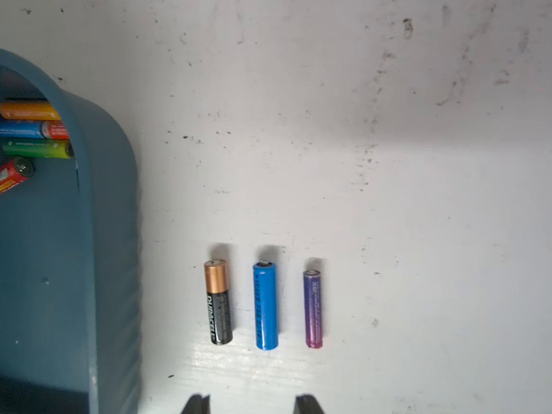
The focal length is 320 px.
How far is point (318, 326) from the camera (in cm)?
18.6
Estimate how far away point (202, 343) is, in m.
0.210
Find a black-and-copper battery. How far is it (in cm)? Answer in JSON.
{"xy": [216, 268], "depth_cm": 18.5}
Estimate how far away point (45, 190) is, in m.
0.204
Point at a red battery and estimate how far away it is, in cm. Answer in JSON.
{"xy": [18, 169], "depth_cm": 19.4}
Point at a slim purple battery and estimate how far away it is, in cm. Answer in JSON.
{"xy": [310, 276], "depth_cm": 18.0}
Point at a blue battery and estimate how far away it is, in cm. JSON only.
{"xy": [263, 270], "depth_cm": 18.1}
